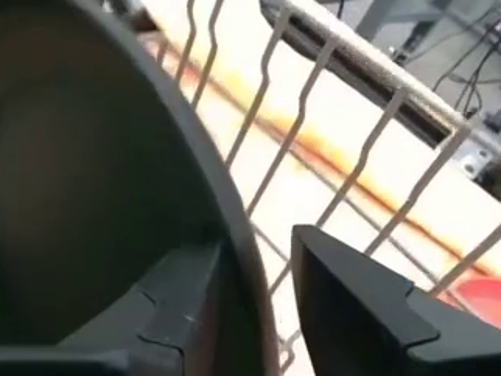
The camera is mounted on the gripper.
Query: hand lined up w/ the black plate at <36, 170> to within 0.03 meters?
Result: Nope
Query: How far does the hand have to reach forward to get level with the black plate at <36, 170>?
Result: Estimated 5.3 centimeters.
